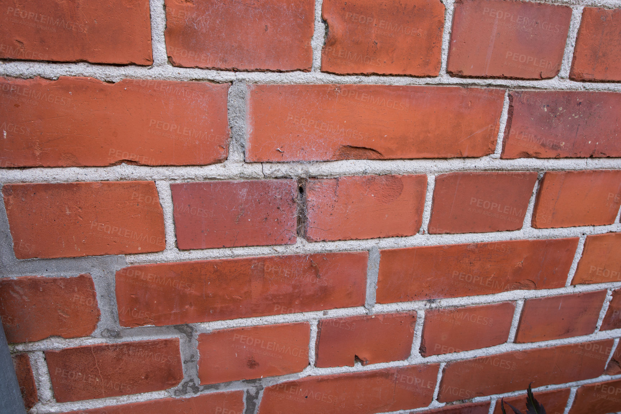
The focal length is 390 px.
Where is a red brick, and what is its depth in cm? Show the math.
Pixel: (371, 122)
Opposite edges: (249, 124), (499, 118)
Size in the image = sqrt((499 - 249)^2 + (124 - 118)^2) = 250 px
Actual size ≈ 21.0 cm
Distance from the camera = focal length * actual size / size in the image = 390 * 21.0 / 250 = 32.8 cm
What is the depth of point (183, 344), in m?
0.35
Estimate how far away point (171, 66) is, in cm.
29.2
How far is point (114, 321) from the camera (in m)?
0.33
